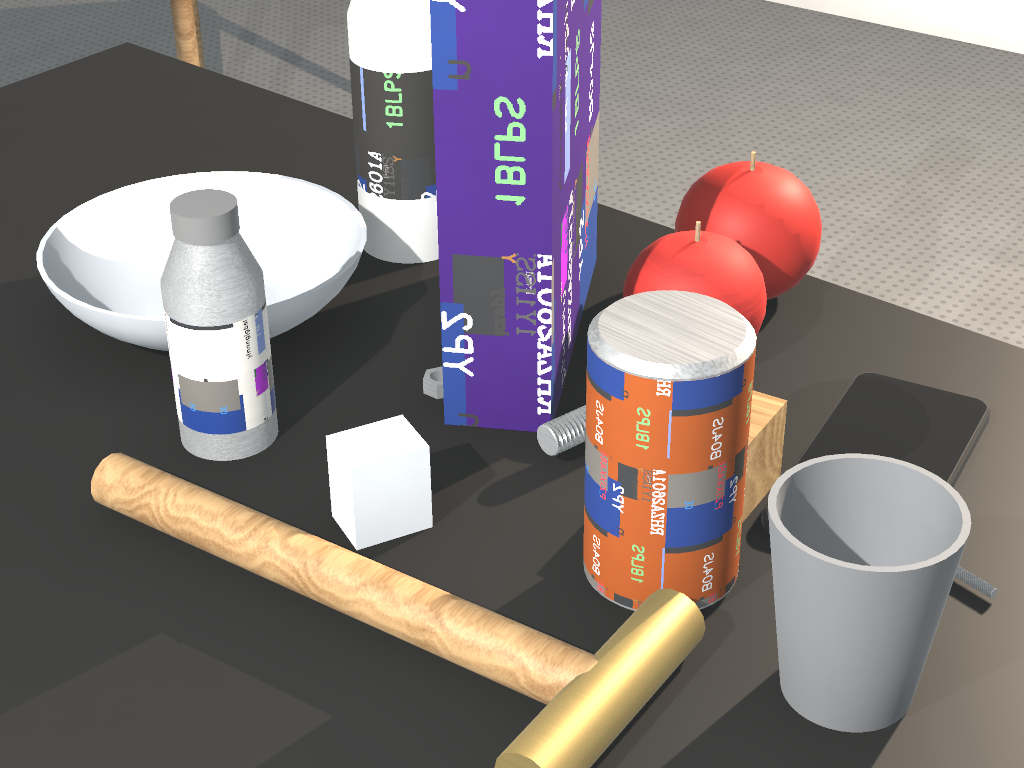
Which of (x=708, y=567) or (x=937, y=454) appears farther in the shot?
(x=937, y=454)

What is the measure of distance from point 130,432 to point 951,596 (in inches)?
15.42

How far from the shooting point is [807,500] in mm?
650

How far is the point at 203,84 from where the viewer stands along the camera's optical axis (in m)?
1.202

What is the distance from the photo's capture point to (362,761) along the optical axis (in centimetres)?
63.3

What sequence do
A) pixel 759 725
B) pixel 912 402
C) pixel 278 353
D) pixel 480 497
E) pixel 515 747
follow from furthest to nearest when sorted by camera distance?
pixel 278 353 > pixel 912 402 > pixel 480 497 > pixel 759 725 > pixel 515 747

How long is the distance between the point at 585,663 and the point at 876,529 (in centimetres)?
12.5

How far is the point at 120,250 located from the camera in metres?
0.947

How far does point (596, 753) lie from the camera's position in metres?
0.617

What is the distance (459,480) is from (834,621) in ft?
0.753

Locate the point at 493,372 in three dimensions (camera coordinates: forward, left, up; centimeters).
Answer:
(80.5, 0.9, 0.5)

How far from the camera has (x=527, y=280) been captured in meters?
0.776

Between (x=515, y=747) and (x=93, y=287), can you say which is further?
(x=93, y=287)

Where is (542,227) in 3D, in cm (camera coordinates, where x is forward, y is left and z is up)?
(76.1, -1.4, 7.0)

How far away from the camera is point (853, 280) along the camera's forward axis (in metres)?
2.324

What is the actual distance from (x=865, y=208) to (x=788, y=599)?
77.40 inches

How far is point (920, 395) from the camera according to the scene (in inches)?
32.70
